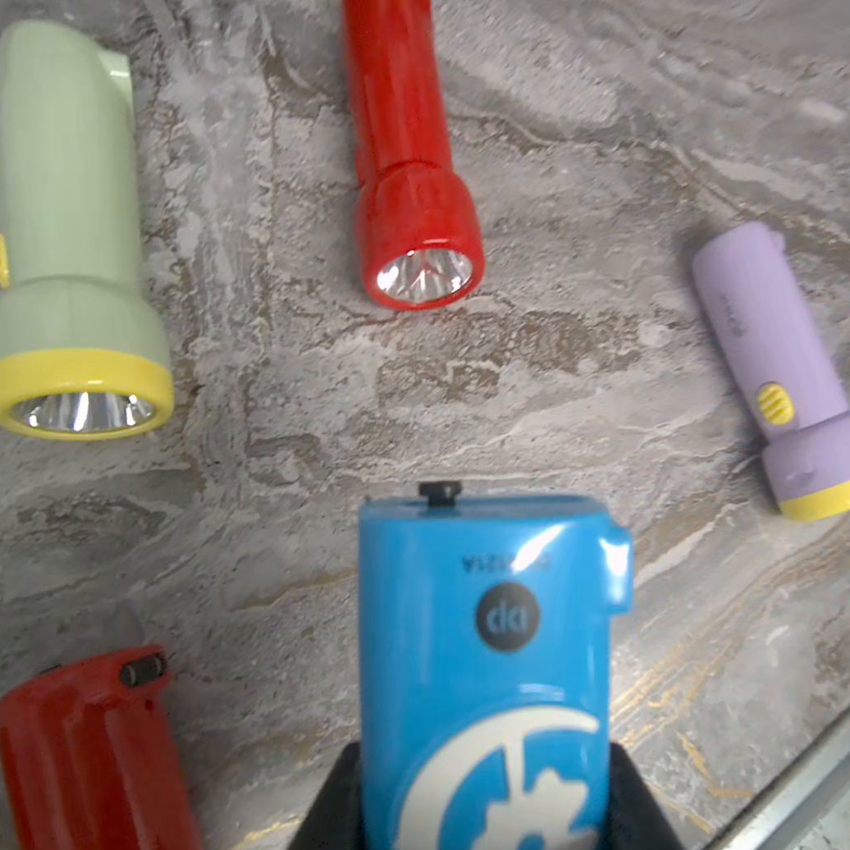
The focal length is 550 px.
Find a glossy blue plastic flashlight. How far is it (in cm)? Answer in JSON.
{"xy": [493, 582], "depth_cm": 6.6}
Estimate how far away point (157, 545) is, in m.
0.18
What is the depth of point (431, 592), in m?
0.07
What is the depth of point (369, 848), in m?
0.07
